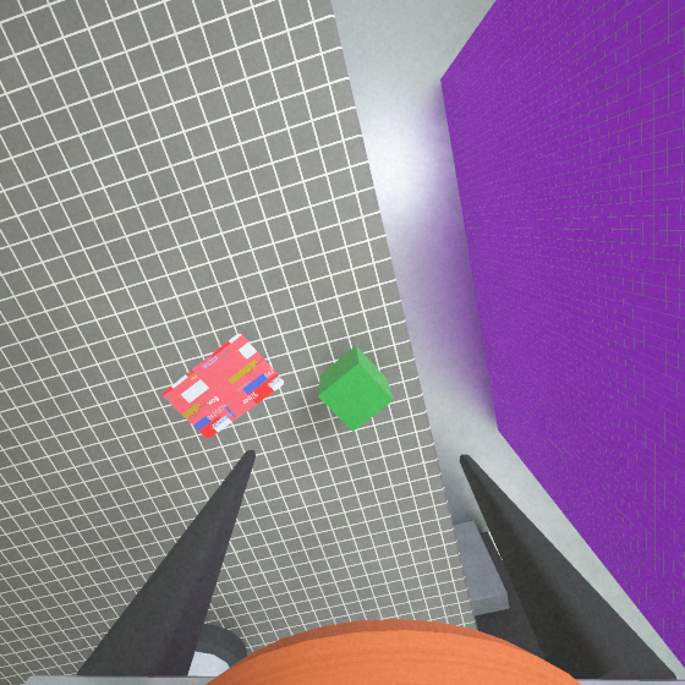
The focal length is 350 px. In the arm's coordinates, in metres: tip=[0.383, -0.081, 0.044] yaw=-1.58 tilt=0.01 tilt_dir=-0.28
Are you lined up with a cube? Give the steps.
Cube: at (354, 389)
Going straight down, the gripper lands at: (348, 345)
Offset right in the picture ≈ 0.003 m
Offset up in the picture ≈ -0.020 m
Picture right, in the arm's axes = (cos(yaw), sin(yaw)) = (cos(-1.58), sin(-1.58)) = (-0.009, -1.000)
Picture up, in the arm's axes = (-sin(yaw), cos(yaw)) = (1.000, -0.009)
Move = offset right · picture right + offset up · picture up = 0.003 · (-0.009, -1.000) + (-0.020) · (1.000, -0.009) = (-0.020, -0.003) m
New position = tip + move = (0.383, -0.081) + (-0.020, -0.003) = (0.363, -0.084) m
Distance to move = √((-0.020)² + (-0.003)²) = 0.02022 m
Lined up (within 0.02 m)? 0.02022 ≥ 0.02, so no
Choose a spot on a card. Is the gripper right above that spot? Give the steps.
Card: at (223, 387)
Going straight down, the gripper lands at: (348, 345)
Offset right in the picture ≈ -0.100 m
Offset up in the picture ≈ -0.038 m
Picture right, in the arm's axes = (cos(yaw), sin(yaw)) = (cos(-1.58), sin(-1.58)) = (-0.009, -1.000)
Picture up, in the arm's axes = (-sin(yaw), cos(yaw)) = (1.000, -0.009)
Move = offset right · picture right + offset up · picture up = -0.100 · (-0.009, -1.000) + (-0.038) · (1.000, -0.009) = (-0.037, 0.100) m
New position = tip + move = (0.383, -0.081) + (-0.037, 0.100) = (0.346, 0.019) m
Distance to move = √((-0.037)² + 0.100²) = 0.107 m
Lined up (within 0.02 m)? 0.107 ≥ 0.02, so no
